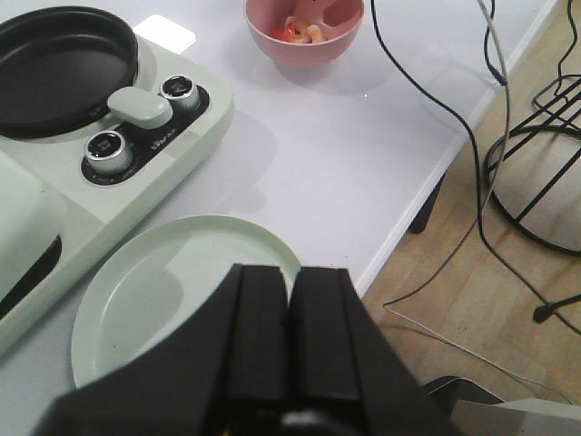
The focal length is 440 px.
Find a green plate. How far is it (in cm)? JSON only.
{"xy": [164, 272], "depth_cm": 37.9}
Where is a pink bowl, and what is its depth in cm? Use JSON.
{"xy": [267, 15], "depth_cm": 53.3}
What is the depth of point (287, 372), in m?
0.077
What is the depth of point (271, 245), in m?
0.382
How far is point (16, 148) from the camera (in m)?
0.387
